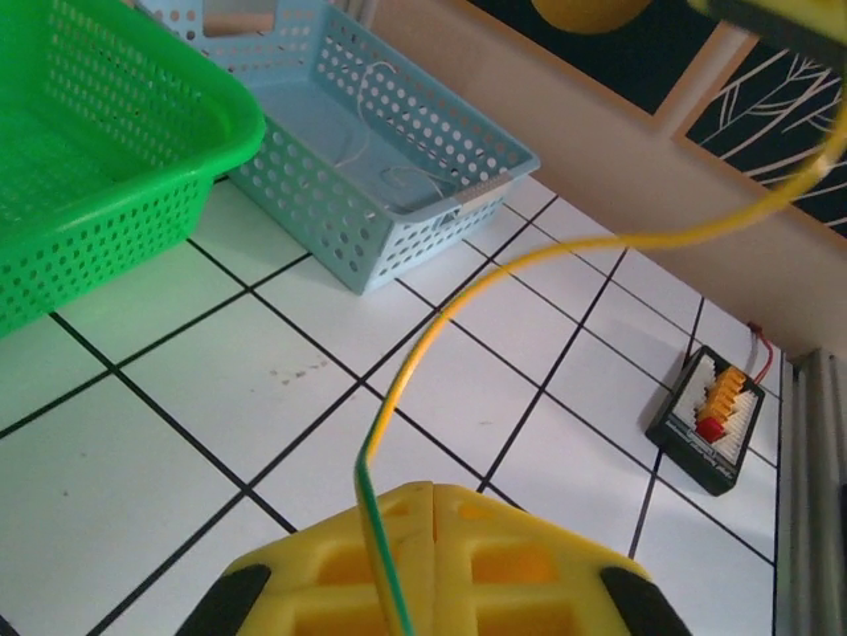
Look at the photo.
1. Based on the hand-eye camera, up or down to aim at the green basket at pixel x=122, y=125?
Up
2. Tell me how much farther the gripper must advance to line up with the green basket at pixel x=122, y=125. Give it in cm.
32.2 centimetres
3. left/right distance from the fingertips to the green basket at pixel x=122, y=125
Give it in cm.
21.6 centimetres to the left
